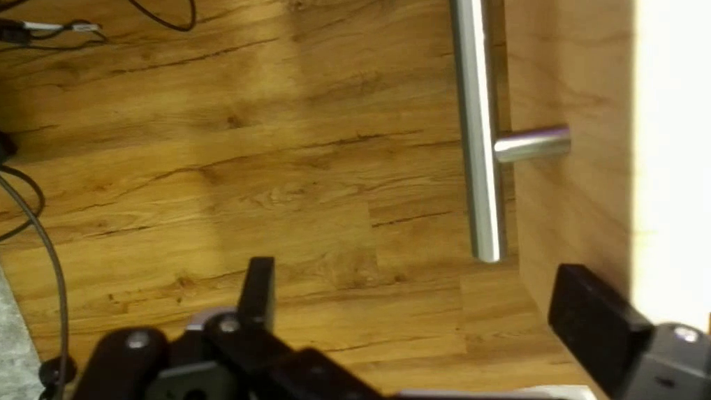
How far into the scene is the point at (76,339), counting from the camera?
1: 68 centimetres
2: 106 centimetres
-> 2
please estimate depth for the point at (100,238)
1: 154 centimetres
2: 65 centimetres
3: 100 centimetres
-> 3
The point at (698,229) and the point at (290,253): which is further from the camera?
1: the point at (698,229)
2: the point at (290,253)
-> 2
